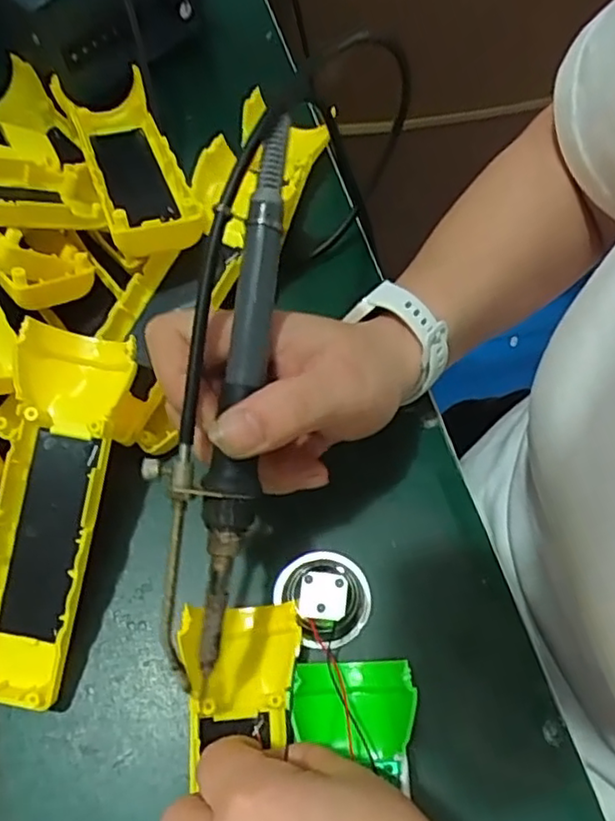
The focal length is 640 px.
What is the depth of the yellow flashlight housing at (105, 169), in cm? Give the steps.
Endpoints: (57, 76), (133, 260)
Real size ≈ 10.6 cm
Size in the image = √((133 − 57)² + (260 − 76)²) = 199 px
Distance = focal length × real size ÷ size in the image = 640 × 10.6 ÷ 199 = 34.1 cm
